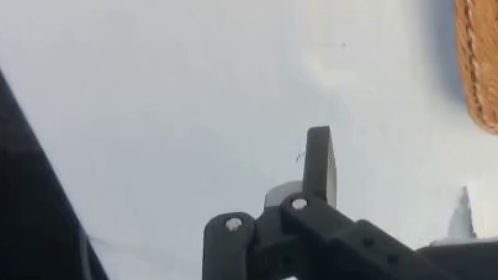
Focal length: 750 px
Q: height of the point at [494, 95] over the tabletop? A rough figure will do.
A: approx. 4 centimetres
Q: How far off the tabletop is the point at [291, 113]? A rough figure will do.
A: approx. 0 centimetres
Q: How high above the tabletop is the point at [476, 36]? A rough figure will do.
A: approx. 6 centimetres
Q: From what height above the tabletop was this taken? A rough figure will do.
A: approx. 52 centimetres
